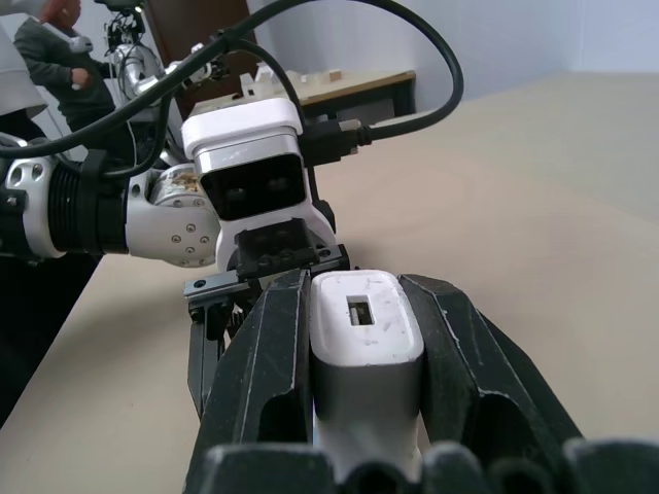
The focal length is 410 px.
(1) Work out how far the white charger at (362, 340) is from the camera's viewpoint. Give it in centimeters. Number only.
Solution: 7.8
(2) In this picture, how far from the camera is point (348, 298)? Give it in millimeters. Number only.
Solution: 89
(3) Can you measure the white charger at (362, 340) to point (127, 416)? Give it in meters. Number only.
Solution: 0.183
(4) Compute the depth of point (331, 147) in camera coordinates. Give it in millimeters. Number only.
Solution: 183
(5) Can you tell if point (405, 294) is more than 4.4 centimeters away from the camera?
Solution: yes
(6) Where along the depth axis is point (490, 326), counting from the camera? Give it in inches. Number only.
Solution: 2.7
